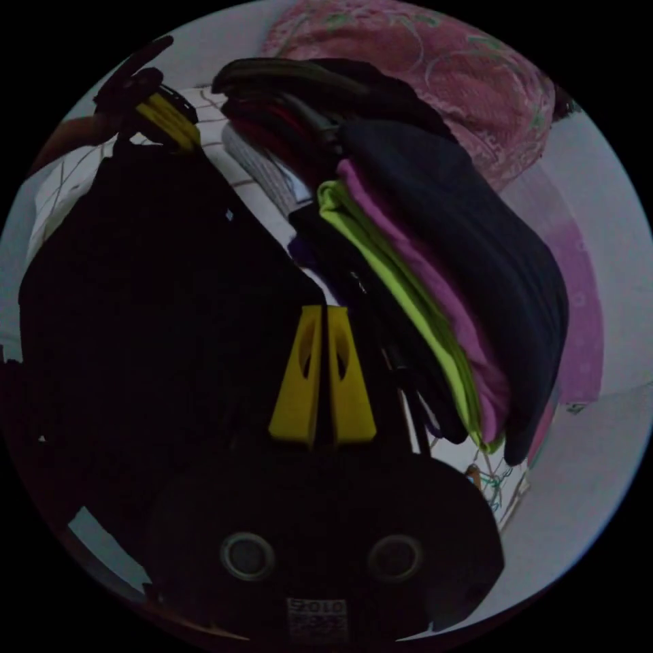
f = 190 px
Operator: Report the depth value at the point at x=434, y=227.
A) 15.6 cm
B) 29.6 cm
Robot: A) 15.6 cm
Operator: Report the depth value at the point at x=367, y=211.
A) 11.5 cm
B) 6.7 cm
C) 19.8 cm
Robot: C) 19.8 cm
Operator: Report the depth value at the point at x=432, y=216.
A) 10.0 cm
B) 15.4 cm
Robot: B) 15.4 cm
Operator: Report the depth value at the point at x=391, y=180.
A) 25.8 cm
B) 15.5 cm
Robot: B) 15.5 cm
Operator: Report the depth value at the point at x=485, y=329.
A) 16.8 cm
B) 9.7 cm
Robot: A) 16.8 cm
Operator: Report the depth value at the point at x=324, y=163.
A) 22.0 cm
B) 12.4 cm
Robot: A) 22.0 cm
